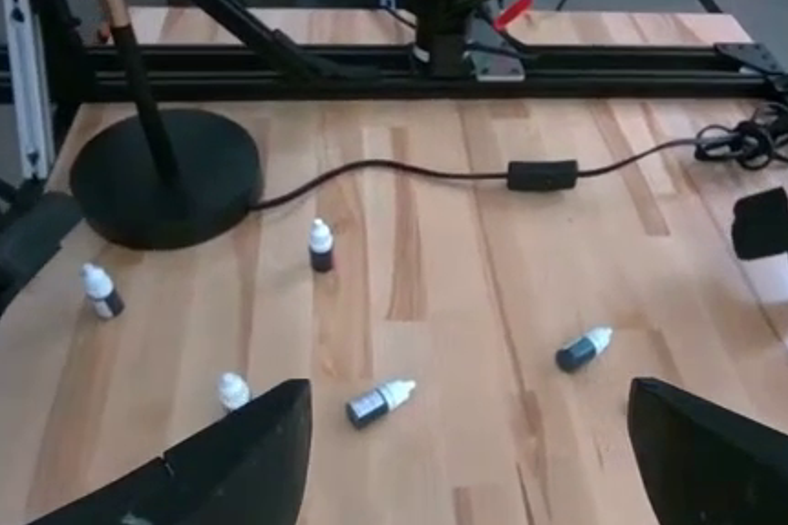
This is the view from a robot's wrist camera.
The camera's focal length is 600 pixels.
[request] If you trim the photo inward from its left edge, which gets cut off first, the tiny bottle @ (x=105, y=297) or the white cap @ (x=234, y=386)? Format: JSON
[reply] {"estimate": "the tiny bottle"}
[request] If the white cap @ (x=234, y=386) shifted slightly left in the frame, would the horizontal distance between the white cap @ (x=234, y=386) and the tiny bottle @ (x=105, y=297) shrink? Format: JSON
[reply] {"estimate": "yes"}
